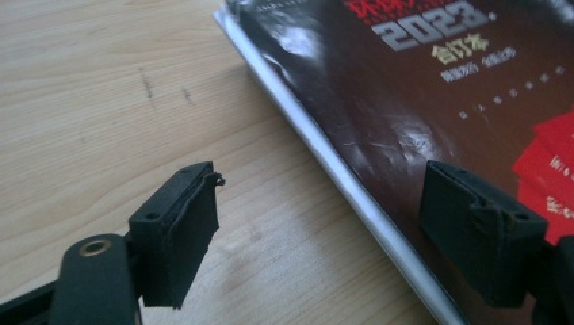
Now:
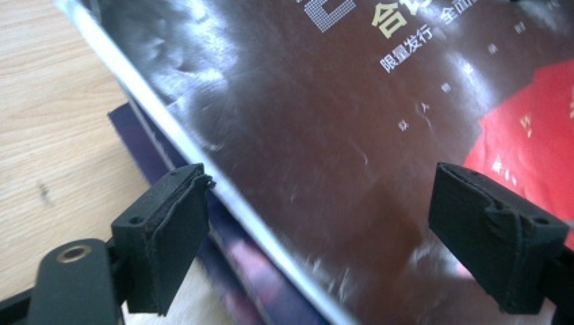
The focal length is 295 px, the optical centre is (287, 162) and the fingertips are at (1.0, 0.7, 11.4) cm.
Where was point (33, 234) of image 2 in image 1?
[183, 122]
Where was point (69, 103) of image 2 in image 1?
[197, 33]
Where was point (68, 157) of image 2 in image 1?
[201, 72]
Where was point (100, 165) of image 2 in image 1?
[226, 80]
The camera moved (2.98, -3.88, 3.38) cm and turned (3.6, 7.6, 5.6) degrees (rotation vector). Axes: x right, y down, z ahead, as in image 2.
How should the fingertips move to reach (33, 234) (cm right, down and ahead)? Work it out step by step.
Match in image 1: (183, 122)
Lens distortion: small
With the camera's turn undone = (183, 122) rotated by (-3.6, -7.6, -5.6) degrees = (135, 152)
Parallax in x = 135 − 33 = 102 px
Pixels from centre = 135 − 287 = -152 px
Depth = (focal length × move right − pixels from centre × move ahead) ÷ parallax = (295 × 2.98 − (-152) × 3.38) ÷ 102 = (879.1 − (-513.76)) ÷ 102 = 1392.86 ÷ 102 = 13.7 cm
Right of the camera ≈ -12.0 cm
Down from the camera ≈ 3.4 cm
Offset = (right, down, depth) − fingertips = (-12.0, 3.4, 13.7) − (1.0, 0.7, 11.4) = (-13.0, 2.7, 2.3) cm
Between the fingers? no
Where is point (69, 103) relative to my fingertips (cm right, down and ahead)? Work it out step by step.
Match in image 1: (197, 33)
Lens distortion: small
With the camera's turn undone = (197, 33) rotated by (-3.6, -7.6, -5.6) degrees = (143, 60)
Parallax in x = 143 − 69 = 74 px
Pixels from centre = 143 − 287 = -144 px
Depth = (focal length × move right − pixels from centre × move ahead) ÷ parallax = (295 × 2.98 − (-144) × 3.38) ÷ 74 = (879.1 − (-486.72)) ÷ 74 = 1365.82 ÷ 74 = 18.5 cm
Right of the camera ≈ -13.8 cm
Down from the camera ≈ -3.8 cm
Offset = (right, down, depth) − fingertips = (-13.8, -3.8, 18.5) − (1.0, 0.7, 11.4) = (-14.8, -4.5, 7.1) cm
Between the fingers? no
